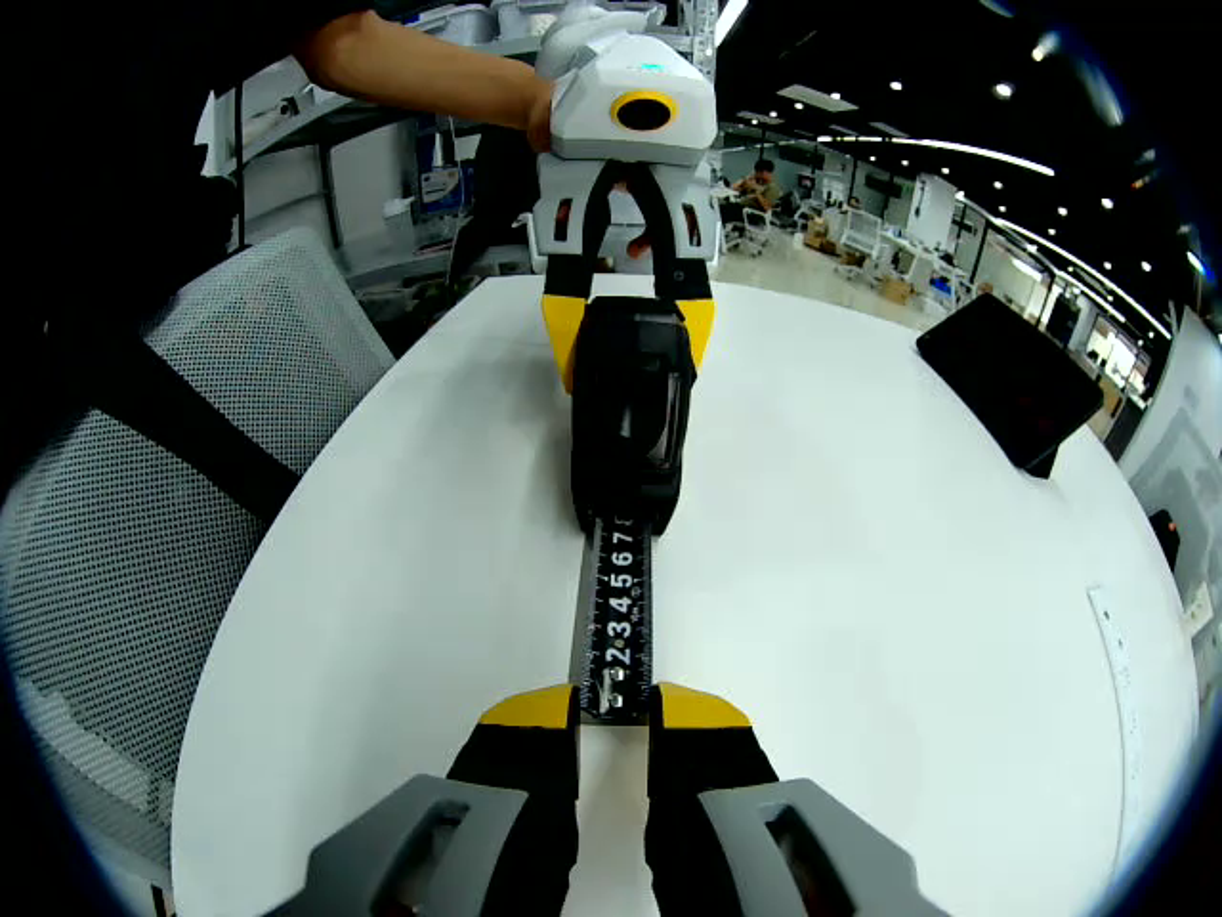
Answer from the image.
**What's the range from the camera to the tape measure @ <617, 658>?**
0.125 m

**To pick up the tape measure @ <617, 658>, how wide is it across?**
0.022 m

